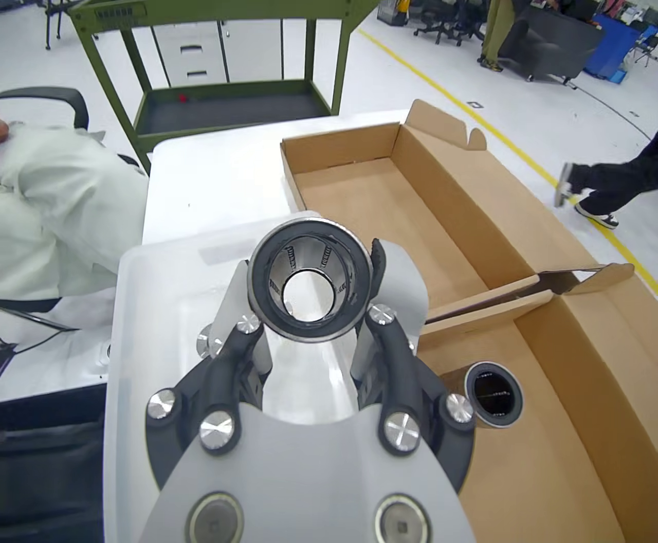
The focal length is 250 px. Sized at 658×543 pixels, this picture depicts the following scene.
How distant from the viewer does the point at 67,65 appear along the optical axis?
204.1 cm

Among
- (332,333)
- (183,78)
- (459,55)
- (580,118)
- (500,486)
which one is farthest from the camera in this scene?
(459,55)

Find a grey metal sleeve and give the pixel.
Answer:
(311, 330)

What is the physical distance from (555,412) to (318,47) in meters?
3.25

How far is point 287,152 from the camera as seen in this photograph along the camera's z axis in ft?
1.28

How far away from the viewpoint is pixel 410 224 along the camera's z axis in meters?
0.38

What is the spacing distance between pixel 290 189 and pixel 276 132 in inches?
6.99

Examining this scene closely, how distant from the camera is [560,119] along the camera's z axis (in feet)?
6.47

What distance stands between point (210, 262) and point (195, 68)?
1820 millimetres

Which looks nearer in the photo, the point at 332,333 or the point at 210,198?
the point at 332,333

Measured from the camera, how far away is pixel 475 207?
12.35 inches

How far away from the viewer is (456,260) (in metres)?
0.34

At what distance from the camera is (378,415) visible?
2.40 inches

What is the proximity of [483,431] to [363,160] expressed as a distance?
1.409 feet

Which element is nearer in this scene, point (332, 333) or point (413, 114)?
point (332, 333)

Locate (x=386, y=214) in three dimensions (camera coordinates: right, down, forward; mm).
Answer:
(101, -74, 388)

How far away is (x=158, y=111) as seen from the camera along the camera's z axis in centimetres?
88.0

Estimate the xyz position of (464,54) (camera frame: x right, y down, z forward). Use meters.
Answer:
(1.701, -2.472, 2.738)
